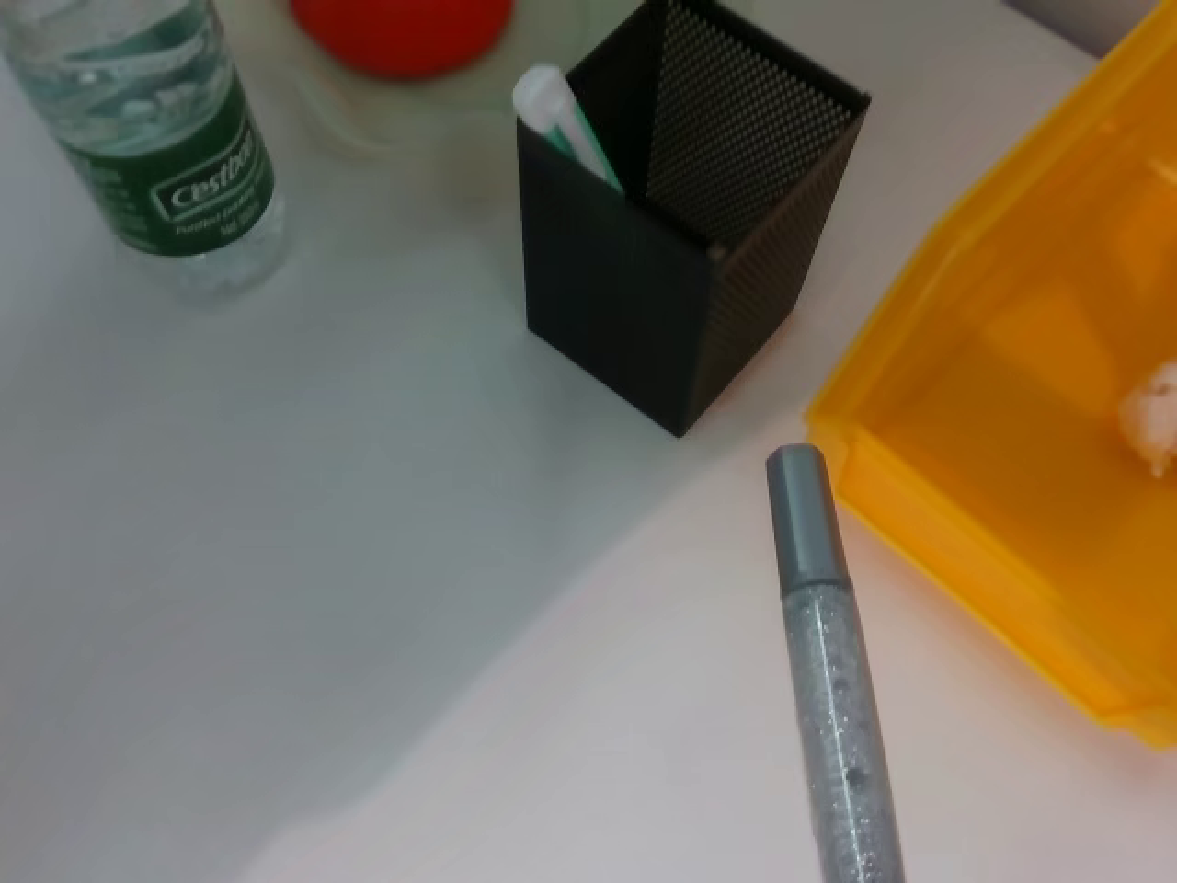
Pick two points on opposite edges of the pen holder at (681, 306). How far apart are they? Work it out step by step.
Actual span ≈ 12.8 cm
Opposite edges: (555, 346), (779, 41)
Span in pixels = √((779 - 555)² + (346 - 41)²) = 378 px
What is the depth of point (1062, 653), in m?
0.319
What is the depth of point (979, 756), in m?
0.346
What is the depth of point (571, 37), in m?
0.455
